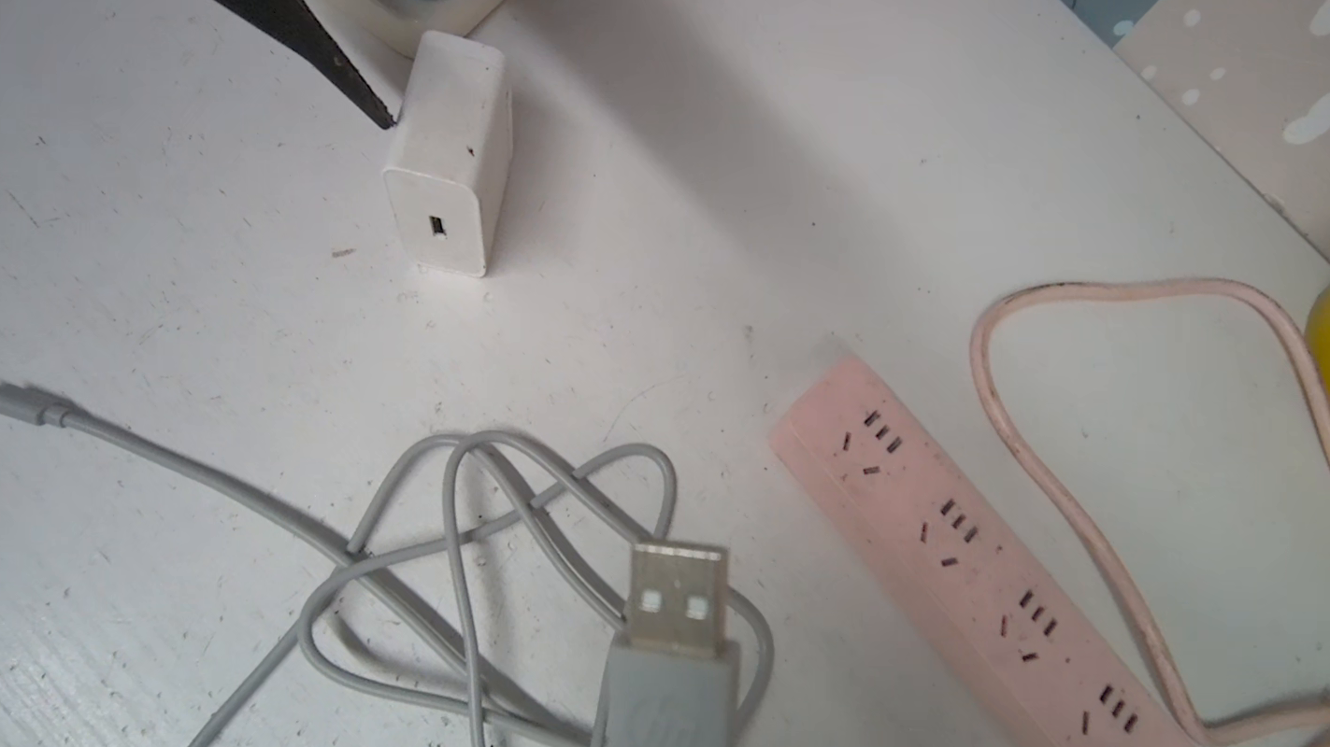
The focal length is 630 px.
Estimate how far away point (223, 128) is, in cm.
24.8
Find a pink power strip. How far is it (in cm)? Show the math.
Position in the image: (986, 604)
Edges: (976, 698), (1080, 612)
Size in pixels = sqrt((1080 - 976)**2 + (698 - 612)**2) = 135 px
Real size ~ 4.9 cm
Distance from the camera = focal length * real size / size in pixels = 630 * 4.9 / 135 = 22.9 cm
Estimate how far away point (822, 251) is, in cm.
29.4
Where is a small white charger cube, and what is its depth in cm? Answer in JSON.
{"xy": [450, 148], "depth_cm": 20.8}
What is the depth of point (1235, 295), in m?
0.340
